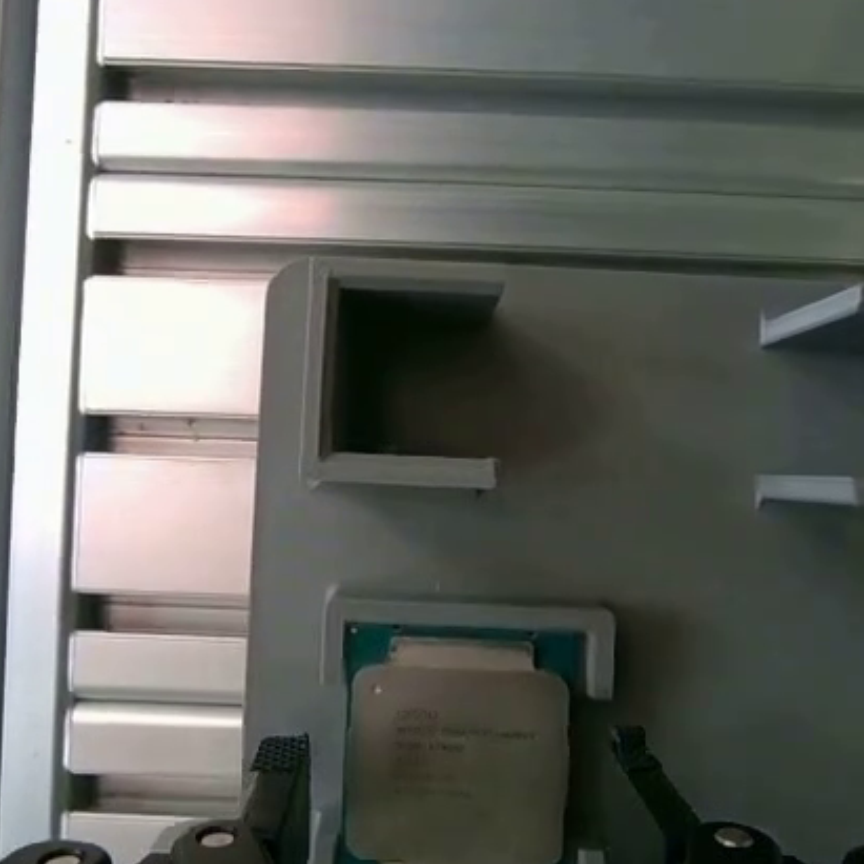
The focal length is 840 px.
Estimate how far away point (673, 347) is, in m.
0.180
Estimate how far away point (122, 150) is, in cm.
18.8
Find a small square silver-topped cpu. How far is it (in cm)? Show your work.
Pixel: (459, 749)
Endpoints: (350, 768), (566, 777)
Span in pixels = √((566 − 350)² + (777 − 768)²) = 216 px
Real span ≈ 4.2 cm
Distance = focal length × real span ÷ span in pixels = 840 × 4.2 ÷ 216 = 16.3 cm
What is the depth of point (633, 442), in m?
0.179
